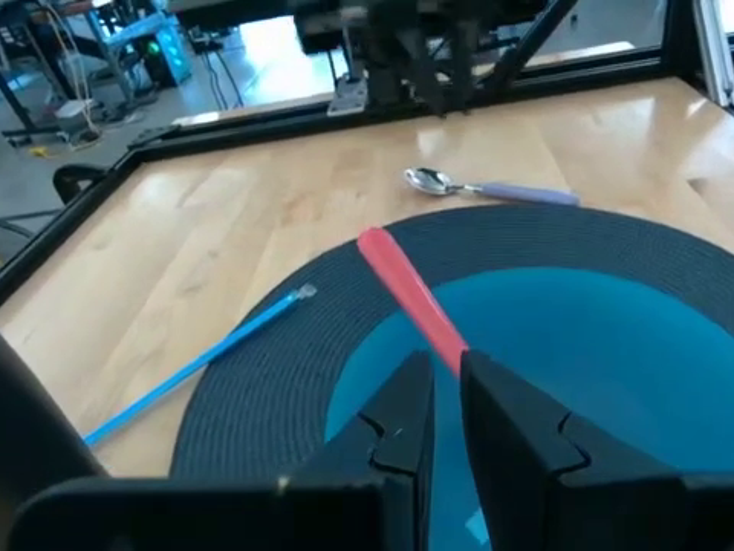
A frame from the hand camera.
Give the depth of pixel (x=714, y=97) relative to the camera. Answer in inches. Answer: It's about 19.9 inches away.
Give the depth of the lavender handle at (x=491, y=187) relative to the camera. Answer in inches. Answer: It's about 17.6 inches away.
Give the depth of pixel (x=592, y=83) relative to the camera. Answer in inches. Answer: It's about 23.5 inches away.
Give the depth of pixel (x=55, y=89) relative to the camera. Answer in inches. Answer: It's about 172.4 inches away.
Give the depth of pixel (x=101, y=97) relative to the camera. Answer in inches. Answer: It's about 176.2 inches away.
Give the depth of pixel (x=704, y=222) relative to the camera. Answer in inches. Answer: It's about 14.0 inches away.
